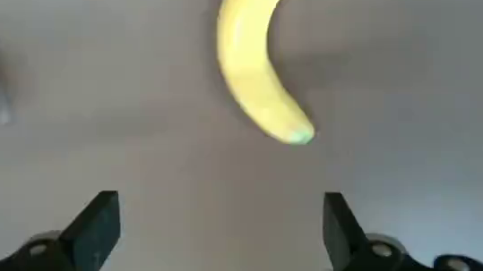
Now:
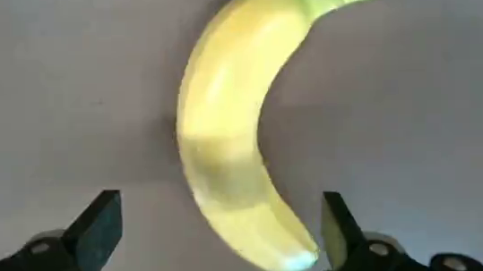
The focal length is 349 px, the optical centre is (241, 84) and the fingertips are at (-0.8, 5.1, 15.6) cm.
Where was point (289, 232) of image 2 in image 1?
[294, 114]
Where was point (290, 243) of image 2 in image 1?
[295, 121]
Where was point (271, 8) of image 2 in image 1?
out of view
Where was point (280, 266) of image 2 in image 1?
[289, 135]
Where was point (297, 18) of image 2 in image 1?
out of view
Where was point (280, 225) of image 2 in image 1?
[287, 109]
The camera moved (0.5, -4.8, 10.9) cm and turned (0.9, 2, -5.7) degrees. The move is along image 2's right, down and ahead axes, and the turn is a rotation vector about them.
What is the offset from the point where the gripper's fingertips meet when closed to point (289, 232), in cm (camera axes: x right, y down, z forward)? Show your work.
Same point in image 1: (294, 114)
Lens distortion: small
Without the rotation = (294, 114) rotated by (-0.9, -2, 5.7) degrees = (278, 124)
Parallax in y = 124 - 232 = -108 px
Pixels from centre = 124 - 84 = 40 px
Depth = (focal length * move down - pixels from centre * move ahead) / parallax = (349 * (-4.8) - 40 * 10.9) / (-108) = (-1675.2 - 436) / (-108) = -2111.2 / (-108) = 19.5 cm
Right of the camera = (x - centre x) * depth / focal length = (289 - 241) * 19.5 / 349 = 2.7 cm
Down from the camera = (y - centre y) * depth / focal length = (232 - 84) * 19.5 / 349 = 8.3 cm
From the fingertips = (right, down, depth) - fingertips = (2.7, 8.3, 19.5) - (-0.8, 5.1, 15.6) = (3.5, 3.2, 3.9) cm
Would the fingertips close on that exact spot? no
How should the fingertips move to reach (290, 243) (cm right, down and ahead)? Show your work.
Same point in image 1: (295, 121)
Lens distortion: small
Without the rotation = (295, 121) rotated by (-0.9, -2, 5.7) degrees = (279, 131)
Parallax in y = 131 - 243 = -112 px
Pixels from centre = 131 - 84 = 47 px
Depth = (focal length * move down - pixels from centre * move ahead) / parallax = (349 * (-4.8) - 47 * 10.9) / (-112) = (-1675.2 - 512.3) / (-112) = -2187.5 / (-112) = 19.5 cm
Right of the camera = (x - centre x) * depth / focal length = (290 - 241) * 19.5 / 349 = 2.7 cm
Down from the camera = (y - centre y) * depth / focal length = (243 - 84) * 19.5 / 349 = 8.9 cm
From the fingertips = (right, down, depth) - fingertips = (2.7, 8.9, 19.5) - (-0.8, 5.1, 15.6) = (3.5, 3.8, 3.9) cm
Would the fingertips close on that exact spot? no
